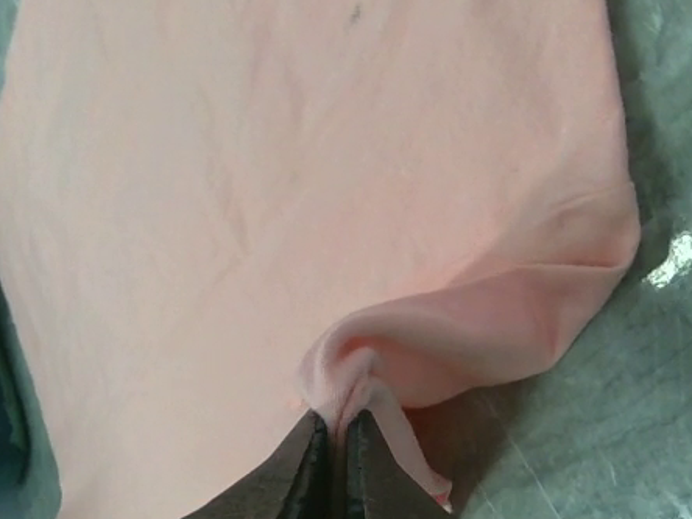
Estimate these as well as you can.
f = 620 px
- So is the pink cloth at x=247, y=169 left of the fingers, or right of them? Return JSON.
- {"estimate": "left"}
- The pink cloth at x=247, y=169: still ahead of the fingertips after they advance 10 centimeters in the direction they face? Return JSON.
- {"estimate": true}
